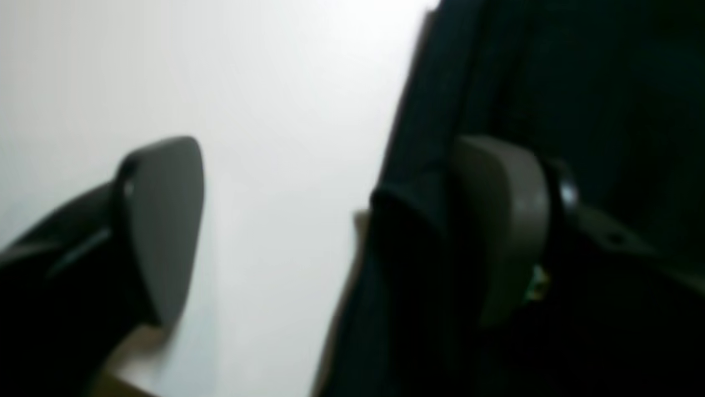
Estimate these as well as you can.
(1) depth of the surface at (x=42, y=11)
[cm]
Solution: 12.1
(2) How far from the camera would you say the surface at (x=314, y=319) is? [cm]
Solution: 12.2
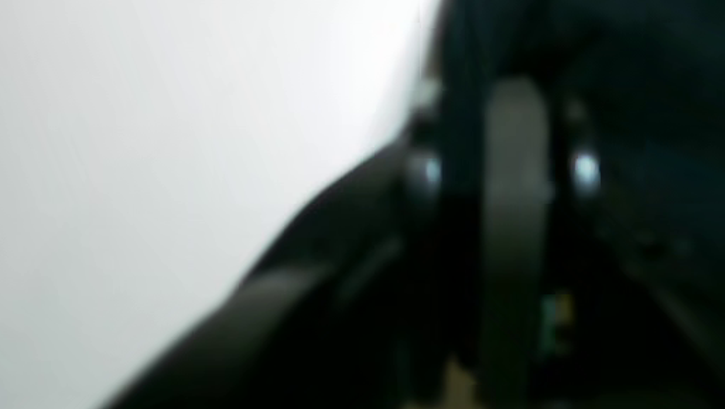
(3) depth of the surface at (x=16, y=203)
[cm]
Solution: 17.1
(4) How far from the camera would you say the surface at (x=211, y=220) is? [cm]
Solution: 16.9
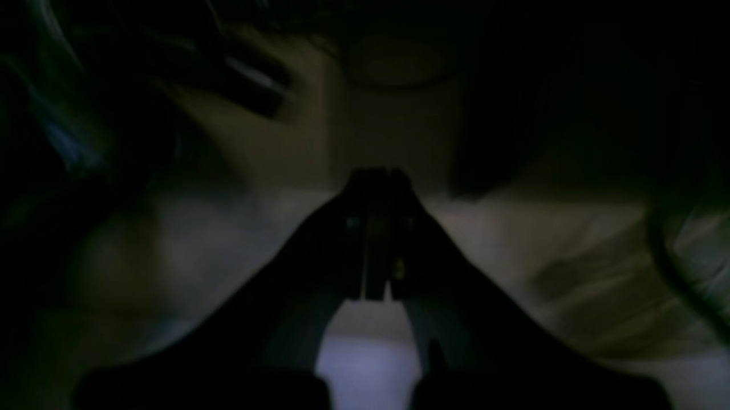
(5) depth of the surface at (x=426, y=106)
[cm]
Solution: 13.8
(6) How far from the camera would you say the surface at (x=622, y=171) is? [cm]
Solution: 14.4
